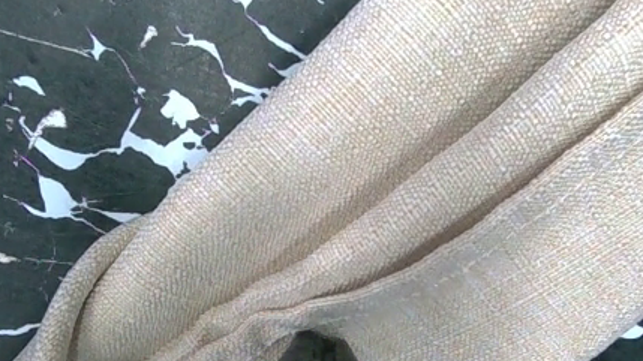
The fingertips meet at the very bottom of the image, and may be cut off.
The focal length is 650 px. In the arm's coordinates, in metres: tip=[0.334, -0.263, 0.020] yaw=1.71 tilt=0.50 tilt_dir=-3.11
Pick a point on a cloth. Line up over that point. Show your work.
Cloth: at (601, 77)
Where the gripper would land: (319, 332)
Offset right in the picture ≈ 0.051 m
Offset up in the picture ≈ 0.061 m
Picture right, in the arm's axes = (cos(yaw), sin(yaw)) = (cos(1.71), sin(1.71)) = (-0.139, 0.990)
Picture up, in the arm's axes = (-sin(yaw), cos(yaw)) = (-0.990, -0.139)
Move = offset right * picture right + offset up * picture up = 0.051 * (-0.139, 0.990) + 0.061 * (-0.990, -0.139) = (-0.067, 0.042) m
Target = tip + move = (0.334, -0.263) + (-0.067, 0.042) = (0.267, -0.221) m
Distance to move = sqrt((-0.067)^2 + 0.042^2) = 0.079 m
Lined up already (within 0.02 m)? 0.079 >= 0.02, so no
